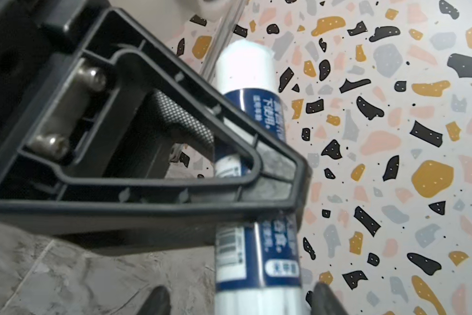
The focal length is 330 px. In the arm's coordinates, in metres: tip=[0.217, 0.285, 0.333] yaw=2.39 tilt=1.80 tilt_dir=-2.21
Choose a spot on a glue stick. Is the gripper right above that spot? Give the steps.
Glue stick: at (256, 255)
Where the gripper would land: (237, 300)
Gap right in the image ≈ -0.003 m
Gap up in the image ≈ -0.006 m (measured parallel to the ground, though from here the point appears above the landing spot)
Image right, in the arm's axes = (cos(yaw), sin(yaw)) = (cos(2.39), sin(2.39)) = (-0.731, 0.683)
Image up, in the arm's axes = (-sin(yaw), cos(yaw)) = (-0.683, -0.731)
Move = gap right × image right + gap up × image up = -0.003 × (-0.731, 0.683) + (-0.006) × (-0.683, -0.731) = (0.006, 0.002) m
New position = tip + move = (0.217, 0.285) + (0.006, 0.002) = (0.223, 0.287) m
Length of the move = √(0.006² + 0.002²) = 0.006 m
Lined up (within 0.02 m)? 0.006 < 0.02, so yes
